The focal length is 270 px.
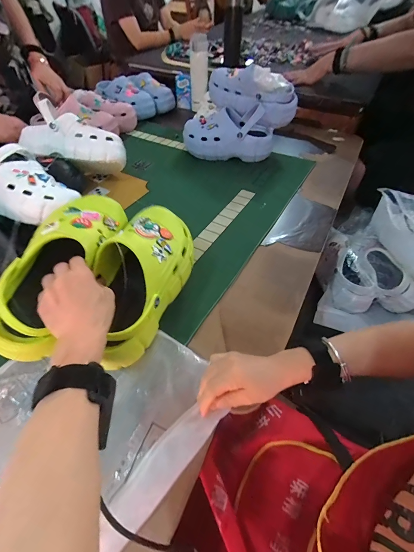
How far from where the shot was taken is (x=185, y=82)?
1.115 m

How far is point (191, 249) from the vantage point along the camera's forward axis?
1.451ft

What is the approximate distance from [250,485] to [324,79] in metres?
1.384

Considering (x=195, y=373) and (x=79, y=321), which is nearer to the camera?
(x=79, y=321)

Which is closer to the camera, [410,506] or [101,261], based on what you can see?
[410,506]

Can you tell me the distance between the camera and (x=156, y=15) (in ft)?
5.540

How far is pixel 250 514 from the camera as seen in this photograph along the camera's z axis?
1.333 feet

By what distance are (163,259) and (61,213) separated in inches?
6.56

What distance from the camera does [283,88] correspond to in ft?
2.469

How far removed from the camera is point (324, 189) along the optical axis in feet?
3.415

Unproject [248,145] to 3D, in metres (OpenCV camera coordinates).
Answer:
(0.124, -0.390, 0.793)

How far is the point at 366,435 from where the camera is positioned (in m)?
0.540

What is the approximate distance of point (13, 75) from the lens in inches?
32.61

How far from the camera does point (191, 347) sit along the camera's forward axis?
421 mm

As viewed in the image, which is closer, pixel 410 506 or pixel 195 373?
pixel 410 506

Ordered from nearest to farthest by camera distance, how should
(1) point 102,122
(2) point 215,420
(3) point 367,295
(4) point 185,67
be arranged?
(2) point 215,420, (3) point 367,295, (1) point 102,122, (4) point 185,67

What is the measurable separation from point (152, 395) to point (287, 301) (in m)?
0.276

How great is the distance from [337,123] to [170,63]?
31.15 inches

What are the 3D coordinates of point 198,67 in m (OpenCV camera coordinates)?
(-0.034, -0.837, 1.064)

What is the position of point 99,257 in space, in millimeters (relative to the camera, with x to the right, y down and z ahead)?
(-141, -24, 347)

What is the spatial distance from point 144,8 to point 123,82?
1.014 meters

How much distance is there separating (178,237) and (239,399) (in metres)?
0.250

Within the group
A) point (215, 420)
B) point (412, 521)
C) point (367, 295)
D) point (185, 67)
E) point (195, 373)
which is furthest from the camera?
point (185, 67)
